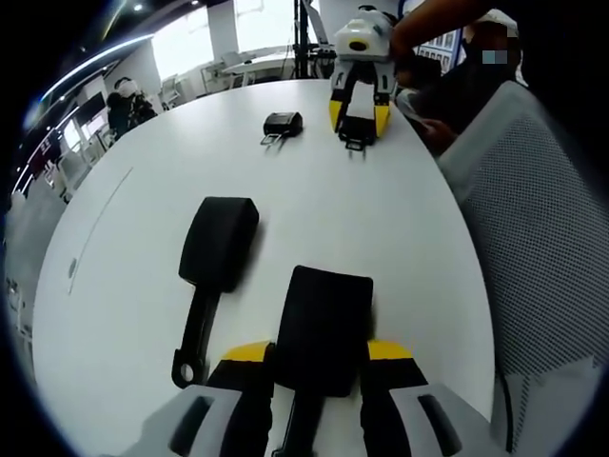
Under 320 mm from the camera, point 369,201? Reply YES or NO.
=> YES
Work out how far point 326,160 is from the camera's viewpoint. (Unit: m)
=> 0.220
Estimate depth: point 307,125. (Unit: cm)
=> 27.4
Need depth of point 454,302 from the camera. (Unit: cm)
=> 12.9
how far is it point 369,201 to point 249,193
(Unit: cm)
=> 12.0
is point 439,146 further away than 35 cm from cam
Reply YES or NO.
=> YES
